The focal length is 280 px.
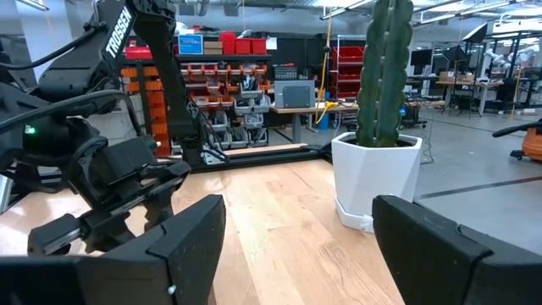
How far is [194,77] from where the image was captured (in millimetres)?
2174

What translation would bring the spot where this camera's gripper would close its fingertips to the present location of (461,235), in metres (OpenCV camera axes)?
(0.037, 0.002, -0.042)

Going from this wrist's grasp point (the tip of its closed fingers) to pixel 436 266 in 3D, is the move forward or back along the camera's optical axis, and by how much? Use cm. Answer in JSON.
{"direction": "back", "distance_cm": 4.0}

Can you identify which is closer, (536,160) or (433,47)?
(536,160)

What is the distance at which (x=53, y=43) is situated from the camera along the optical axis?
13.704ft

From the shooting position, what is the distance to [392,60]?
384 millimetres

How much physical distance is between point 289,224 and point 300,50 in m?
4.507

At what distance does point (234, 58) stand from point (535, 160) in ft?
11.485

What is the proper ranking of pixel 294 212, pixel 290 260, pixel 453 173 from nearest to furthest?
1. pixel 290 260
2. pixel 294 212
3. pixel 453 173

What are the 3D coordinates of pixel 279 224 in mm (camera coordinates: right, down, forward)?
(11, 121, 463)

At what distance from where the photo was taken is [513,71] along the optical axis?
4.604 metres

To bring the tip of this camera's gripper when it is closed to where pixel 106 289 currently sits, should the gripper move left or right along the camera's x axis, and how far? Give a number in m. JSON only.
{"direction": "left", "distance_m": 0.035}

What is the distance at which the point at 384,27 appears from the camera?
37.7 cm

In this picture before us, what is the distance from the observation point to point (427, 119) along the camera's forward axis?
16.196 ft

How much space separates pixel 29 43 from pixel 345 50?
489.1cm

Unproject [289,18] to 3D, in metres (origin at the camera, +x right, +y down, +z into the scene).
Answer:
(0.291, -2.360, 4.732)

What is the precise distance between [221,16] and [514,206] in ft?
15.012

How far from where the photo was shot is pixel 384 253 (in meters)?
0.096

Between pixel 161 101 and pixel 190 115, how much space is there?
6.811 ft

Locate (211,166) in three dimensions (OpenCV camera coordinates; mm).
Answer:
(-159, 33, 710)

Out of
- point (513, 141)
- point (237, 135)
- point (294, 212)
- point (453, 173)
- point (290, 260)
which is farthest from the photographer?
point (513, 141)

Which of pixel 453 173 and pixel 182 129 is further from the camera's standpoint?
pixel 453 173

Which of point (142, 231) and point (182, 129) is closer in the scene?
point (142, 231)

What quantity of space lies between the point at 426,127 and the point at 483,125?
1137 mm

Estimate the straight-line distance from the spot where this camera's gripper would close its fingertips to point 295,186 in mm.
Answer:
512

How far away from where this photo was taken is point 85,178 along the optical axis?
0.281 m

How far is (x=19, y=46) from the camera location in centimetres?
405.1
